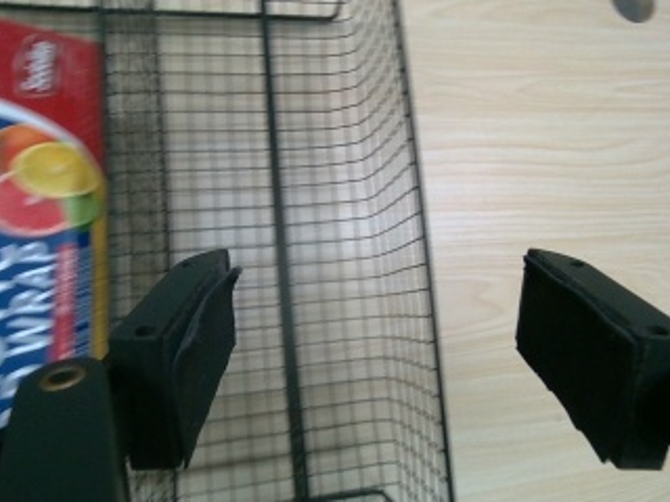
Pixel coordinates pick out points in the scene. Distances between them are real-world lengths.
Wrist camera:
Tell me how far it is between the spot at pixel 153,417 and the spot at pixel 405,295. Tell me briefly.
~28.3 cm
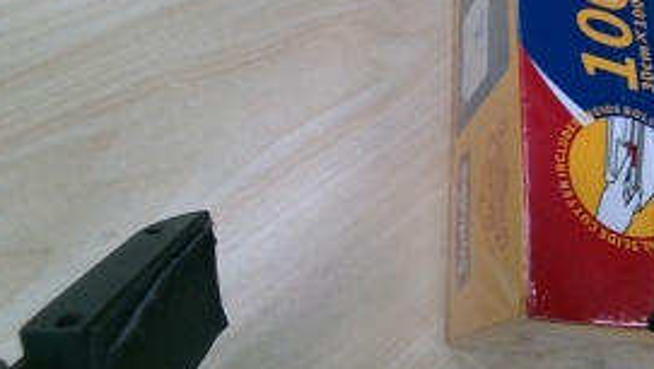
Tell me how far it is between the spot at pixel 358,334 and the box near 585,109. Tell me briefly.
~8.7 cm
